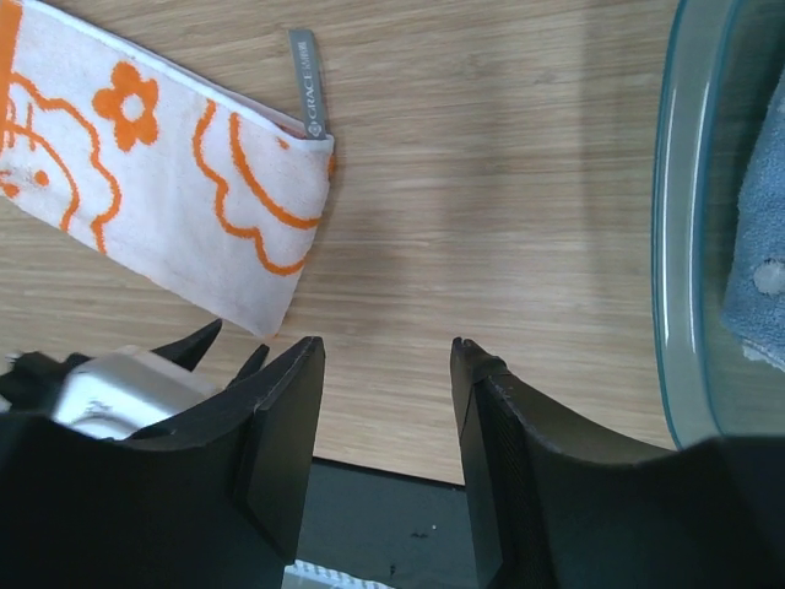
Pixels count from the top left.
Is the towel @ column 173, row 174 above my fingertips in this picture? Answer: Yes.
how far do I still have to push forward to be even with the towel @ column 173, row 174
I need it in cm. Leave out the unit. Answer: 16.1
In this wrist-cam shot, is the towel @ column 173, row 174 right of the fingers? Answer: No.
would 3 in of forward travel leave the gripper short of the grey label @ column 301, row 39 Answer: Yes.
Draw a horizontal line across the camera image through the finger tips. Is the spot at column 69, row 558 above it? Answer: No.
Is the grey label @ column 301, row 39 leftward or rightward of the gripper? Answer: left
